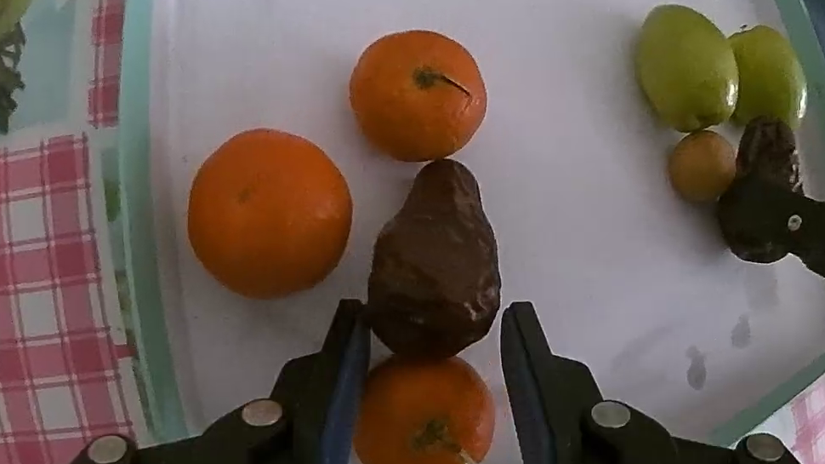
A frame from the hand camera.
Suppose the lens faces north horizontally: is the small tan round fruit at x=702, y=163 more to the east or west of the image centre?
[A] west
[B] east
B
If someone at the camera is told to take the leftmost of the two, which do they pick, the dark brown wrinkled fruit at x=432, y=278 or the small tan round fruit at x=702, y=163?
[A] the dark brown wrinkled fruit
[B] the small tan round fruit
A
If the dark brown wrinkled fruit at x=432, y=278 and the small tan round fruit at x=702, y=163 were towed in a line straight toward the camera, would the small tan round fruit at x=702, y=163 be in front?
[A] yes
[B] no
B
